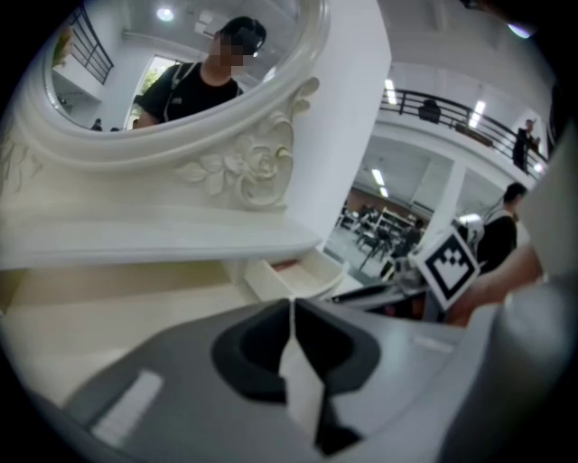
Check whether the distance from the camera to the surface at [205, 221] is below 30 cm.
Yes.
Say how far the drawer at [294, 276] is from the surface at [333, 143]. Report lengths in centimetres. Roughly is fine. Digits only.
43
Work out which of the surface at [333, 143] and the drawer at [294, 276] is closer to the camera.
drawer at [294, 276]
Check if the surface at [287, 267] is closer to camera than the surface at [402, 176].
Yes.
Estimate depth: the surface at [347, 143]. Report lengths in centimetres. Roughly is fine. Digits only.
46
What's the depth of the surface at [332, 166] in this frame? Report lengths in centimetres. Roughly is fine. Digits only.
46
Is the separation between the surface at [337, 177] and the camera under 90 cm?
Yes.
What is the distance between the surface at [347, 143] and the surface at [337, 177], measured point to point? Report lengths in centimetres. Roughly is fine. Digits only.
14
